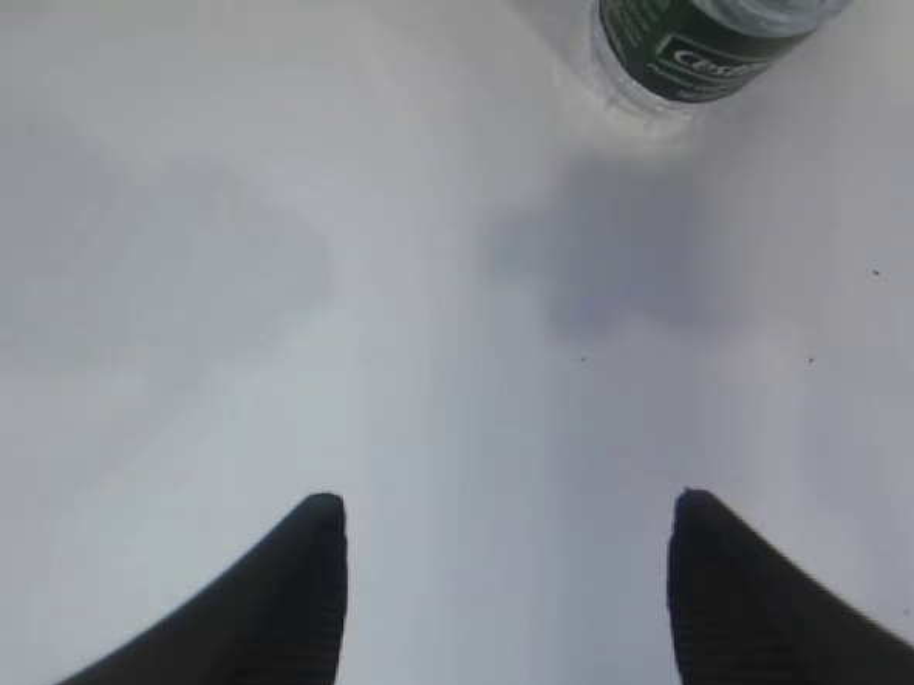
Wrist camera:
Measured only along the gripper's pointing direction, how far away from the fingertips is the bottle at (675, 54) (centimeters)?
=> 13
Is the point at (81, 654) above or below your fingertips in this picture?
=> below
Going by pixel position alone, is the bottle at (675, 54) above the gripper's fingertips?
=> yes
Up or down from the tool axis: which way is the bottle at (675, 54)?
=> up
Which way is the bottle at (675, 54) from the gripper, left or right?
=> right
